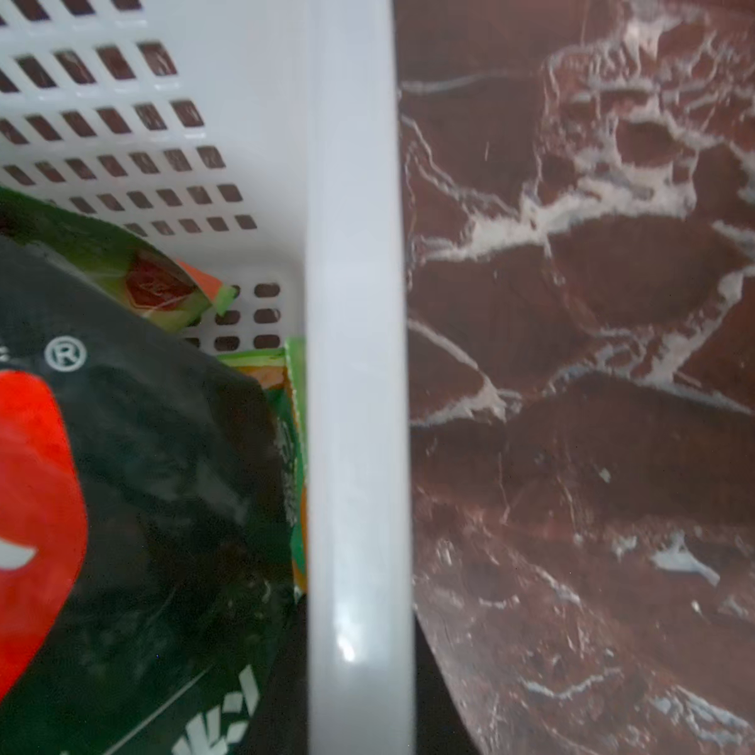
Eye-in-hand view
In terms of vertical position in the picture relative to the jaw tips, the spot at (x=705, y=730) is further down.
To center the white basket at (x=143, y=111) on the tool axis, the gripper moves 2 inches left and 4 inches up.
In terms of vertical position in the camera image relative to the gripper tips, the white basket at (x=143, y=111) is further up.
